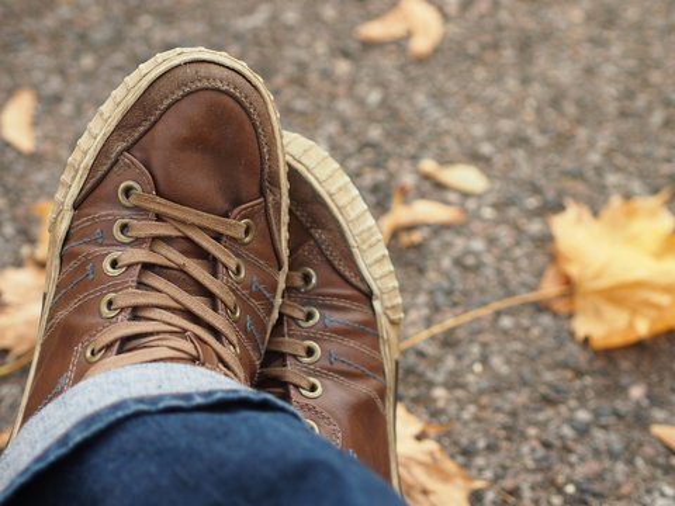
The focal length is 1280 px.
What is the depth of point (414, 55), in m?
0.81
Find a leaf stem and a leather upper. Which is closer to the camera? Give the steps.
Leaf stem: at (485, 312), depth: about 69.1 cm
Leather upper: at (184, 169), depth: about 58.1 cm
Depths: 58.1 < 69.1
Closer to the camera: leather upper
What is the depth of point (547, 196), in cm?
73.7
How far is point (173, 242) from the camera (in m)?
0.58
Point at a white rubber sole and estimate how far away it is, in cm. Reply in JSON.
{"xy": [101, 135], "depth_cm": 58.7}
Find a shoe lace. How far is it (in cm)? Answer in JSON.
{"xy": [170, 297], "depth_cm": 56.4}
